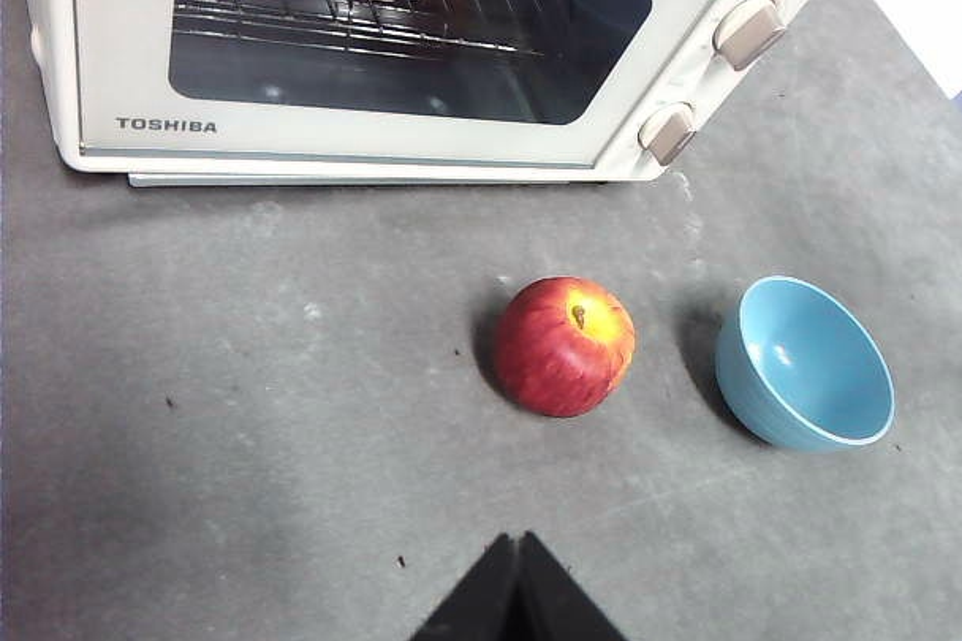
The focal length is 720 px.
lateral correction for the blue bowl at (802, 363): right
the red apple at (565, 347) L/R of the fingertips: right
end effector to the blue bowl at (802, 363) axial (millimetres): 380
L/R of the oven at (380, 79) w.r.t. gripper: left
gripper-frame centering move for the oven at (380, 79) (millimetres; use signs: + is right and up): [-69, 85]
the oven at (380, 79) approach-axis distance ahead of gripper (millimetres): 279
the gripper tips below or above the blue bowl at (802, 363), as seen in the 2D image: below
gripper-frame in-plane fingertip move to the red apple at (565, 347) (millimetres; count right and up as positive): [23, -41]
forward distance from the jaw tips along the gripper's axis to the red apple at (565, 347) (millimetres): 241
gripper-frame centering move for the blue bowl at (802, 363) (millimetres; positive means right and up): [201, -98]
